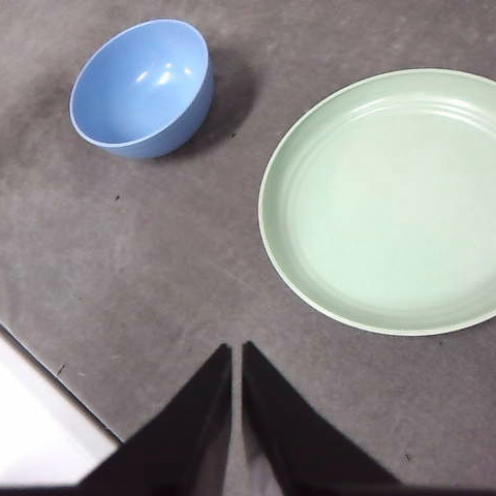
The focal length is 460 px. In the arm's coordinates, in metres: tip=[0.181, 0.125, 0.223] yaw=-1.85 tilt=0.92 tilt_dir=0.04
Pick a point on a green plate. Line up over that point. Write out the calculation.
Green plate: at (408, 196)
Where the gripper would land: (356, 437)
Error right in the picture ≈ 0.056 m
Error up in the picture ≈ 0.159 m
Picture right, in the arm's axes = (cos(yaw), sin(yaw)) = (cos(-1.85), sin(-1.85)) = (-0.276, -0.961)
Picture up, in the arm's axes = (-sin(yaw), cos(yaw)) = (0.961, -0.276)
Move = error right * picture right + error up * picture up = 0.056 * (-0.276, -0.961) + 0.159 * (0.961, -0.276) = (0.137, -0.098) m
New position = tip + move = (0.181, 0.125) + (0.137, -0.098) = (0.318, 0.027) m
Distance to move = sqrt(0.137^2 + (-0.098)^2) = 0.168 m
Lined up before the move (within 0.02 m)? 0.168 >= 0.02, so no
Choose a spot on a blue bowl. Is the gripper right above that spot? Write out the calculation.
Blue bowl: at (142, 92)
Where the gripper would land: (356, 437)
Error right in the picture ≈ -0.172 m
Error up in the picture ≈ 0.327 m
Picture right, in the arm's axes = (cos(yaw), sin(yaw)) = (cos(-1.85), sin(-1.85)) = (-0.276, -0.961)
Picture up, in the arm's axes = (-sin(yaw), cos(yaw)) = (0.961, -0.276)
Move = error right * picture right + error up * picture up = -0.172 * (-0.276, -0.961) + 0.327 * (0.961, -0.276) = (0.362, 0.075) m
New position = tip + move = (0.181, 0.125) + (0.362, 0.075) = (0.543, 0.200) m
Distance to move = sqrt(0.362^2 + 0.075^2) = 0.370 m
Lined up (within 0.02 m)? 0.370 >= 0.02, so no
